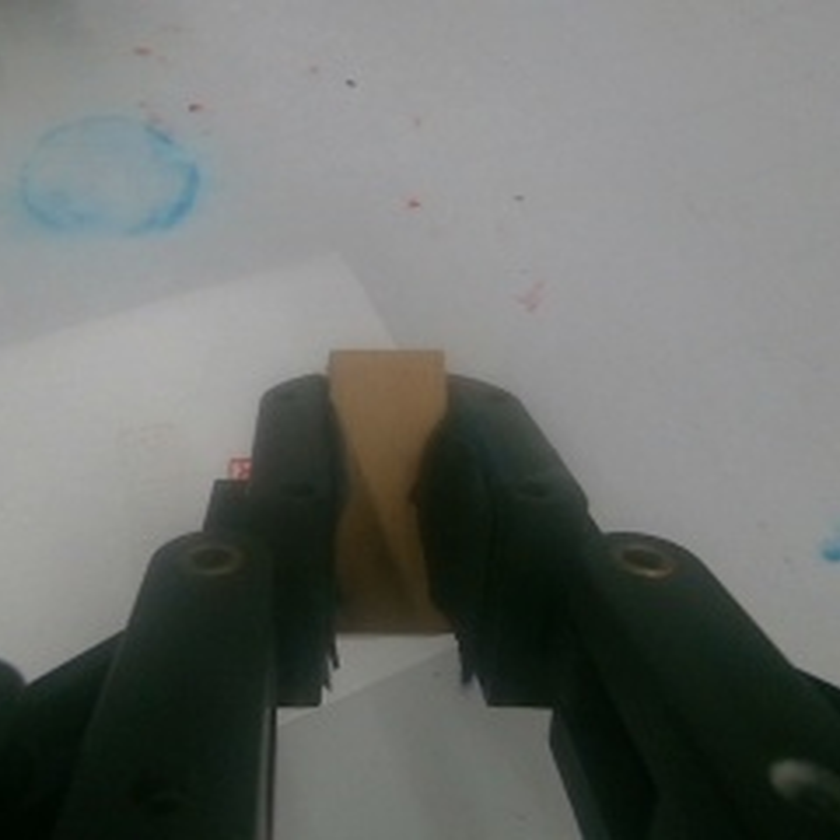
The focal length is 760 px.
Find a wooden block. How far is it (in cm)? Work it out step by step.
Location: (386, 379)
Edge pixels: (388, 351), (388, 631)
Size in pixels = 631 − 351 = 280 px
Physical size ≈ 3.7 cm
Depth = focal length × physical size / size in pixels = 760 × 3.7 / 280 = 10.0 cm
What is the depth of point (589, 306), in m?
0.205
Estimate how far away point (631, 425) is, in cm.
18.9
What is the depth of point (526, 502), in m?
0.079
